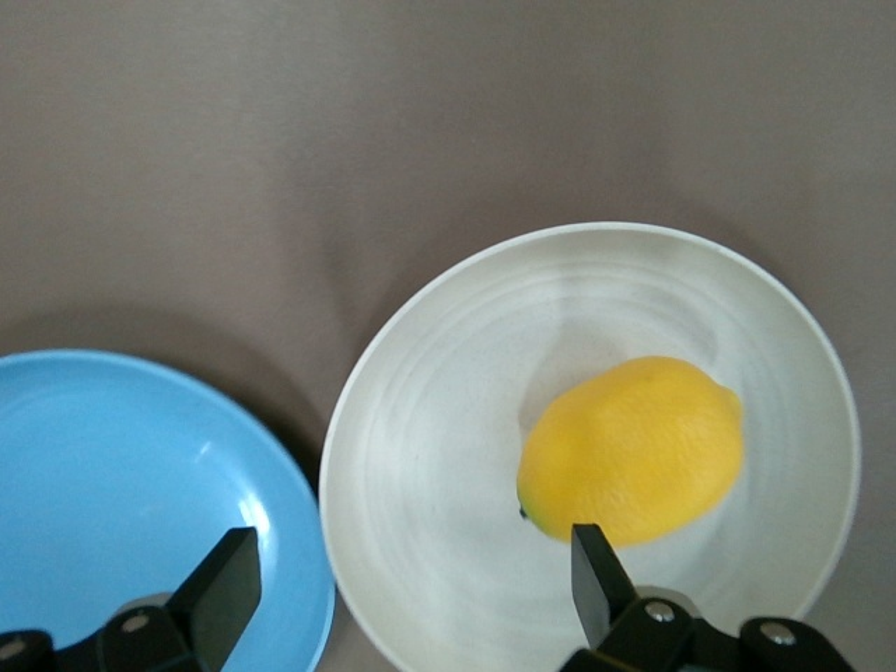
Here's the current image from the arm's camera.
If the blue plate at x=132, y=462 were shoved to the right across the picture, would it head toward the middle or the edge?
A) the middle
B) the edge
A
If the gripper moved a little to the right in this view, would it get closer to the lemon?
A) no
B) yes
B
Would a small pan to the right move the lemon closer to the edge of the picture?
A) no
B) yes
A
